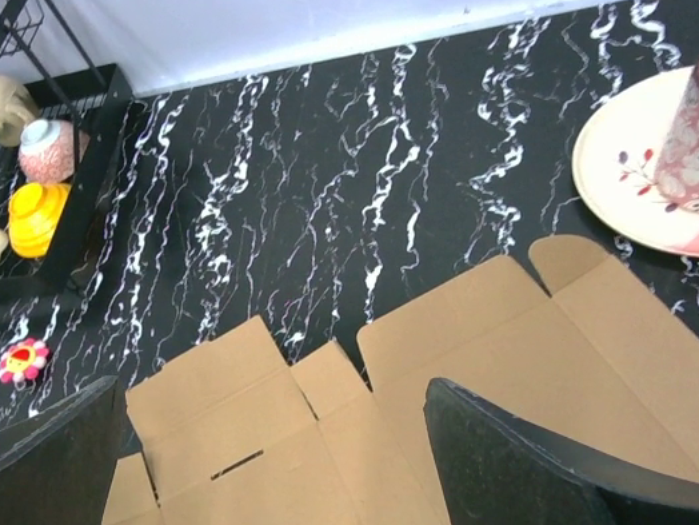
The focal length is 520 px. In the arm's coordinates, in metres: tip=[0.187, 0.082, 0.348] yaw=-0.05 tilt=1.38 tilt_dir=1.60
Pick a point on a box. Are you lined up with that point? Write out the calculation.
Box: pixel (280, 508)
Where the gripper would land if it went straight down: (433, 523)
Gap right in the picture ≈ -0.132 m
Gap up in the picture ≈ 0.018 m
Picture right, in the arm's axes = (cos(yaw), sin(yaw)) = (cos(-0.05), sin(-0.05)) = (0.999, -0.050)
Picture up, in the arm's axes = (-sin(yaw), cos(yaw)) = (0.050, 0.999)
Move = gap right × picture right + gap up × picture up = -0.132 × (0.999, -0.050) + 0.018 × (0.050, 0.999) = (-0.131, 0.025) m
Target = tip + move = (0.187, 0.082) + (-0.131, 0.025) = (0.056, 0.107) m
Distance to move = √((-0.131)² + 0.025²) = 0.133 m
Lined up (within 0.02 m)? 0.133 ≥ 0.02, so no
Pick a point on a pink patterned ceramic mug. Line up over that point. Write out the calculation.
Pink patterned ceramic mug: pixel (678, 167)
Where the gripper would land if it went straight down: (433, 523)
Gap right in the picture ≈ 0.236 m
Gap up in the picture ≈ 0.251 m
Picture right, in the arm's axes = (cos(yaw), sin(yaw)) = (cos(-0.05), sin(-0.05)) = (0.999, -0.050)
Picture up, in the arm's axes = (-sin(yaw), cos(yaw)) = (0.050, 0.999)
Move = gap right × picture right + gap up × picture up = 0.236 × (0.999, -0.050) + 0.251 × (0.050, 0.999) = (0.248, 0.239) m
Target = tip + move = (0.187, 0.082) + (0.248, 0.239) = (0.435, 0.321) m
Distance to move = √(0.248² + 0.239²) = 0.344 m
Lined up before the move (within 0.02 m)? 0.344 ≥ 0.02, so no
